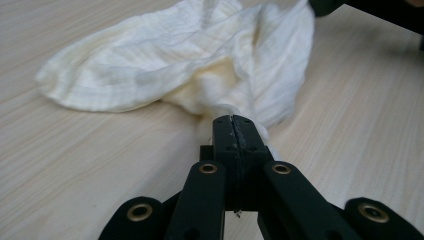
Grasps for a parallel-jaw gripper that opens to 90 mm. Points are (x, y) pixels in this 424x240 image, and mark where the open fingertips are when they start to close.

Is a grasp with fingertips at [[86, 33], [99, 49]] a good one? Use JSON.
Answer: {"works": true}

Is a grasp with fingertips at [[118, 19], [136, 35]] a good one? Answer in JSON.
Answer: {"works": false, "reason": "misses"}

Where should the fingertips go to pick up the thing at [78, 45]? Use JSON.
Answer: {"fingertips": [[84, 32], [100, 50]]}

